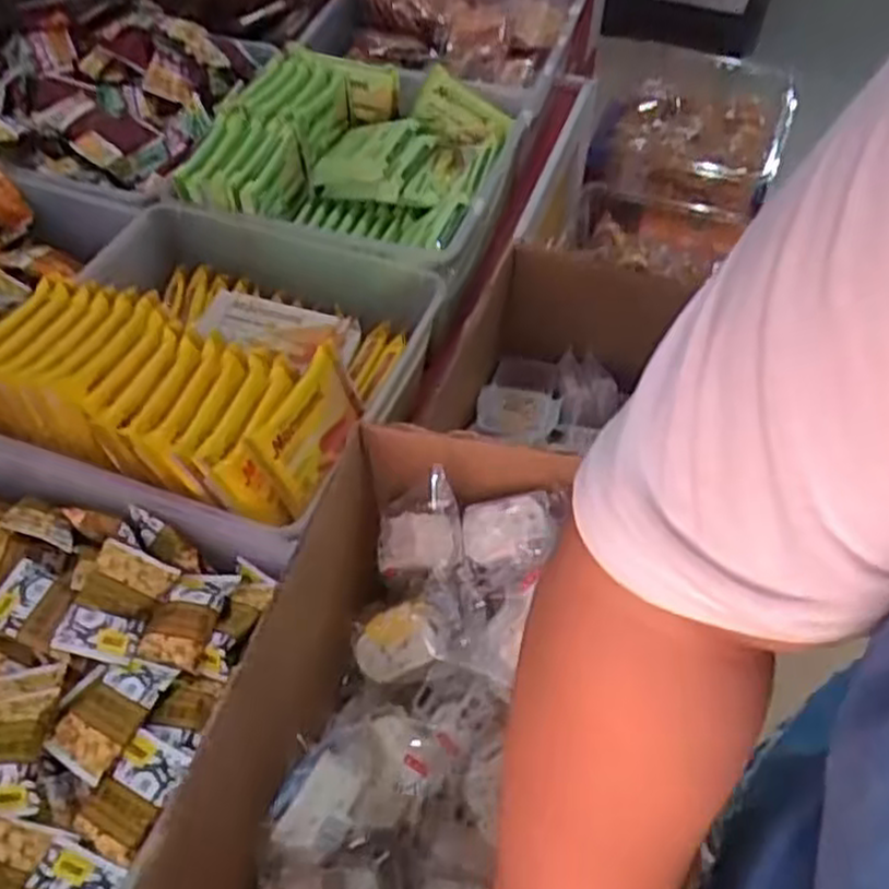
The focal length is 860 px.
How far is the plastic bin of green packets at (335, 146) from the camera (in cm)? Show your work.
Edge pixels: (215, 115), (499, 178)
True size ~ 30.0 cm
Size in the image = sqrt((499 - 215)**2 + (178 - 115)**2) = 291 px
Depth = focal length * true size / size in the image = 860 * 30.0 / 291 = 88.7 cm
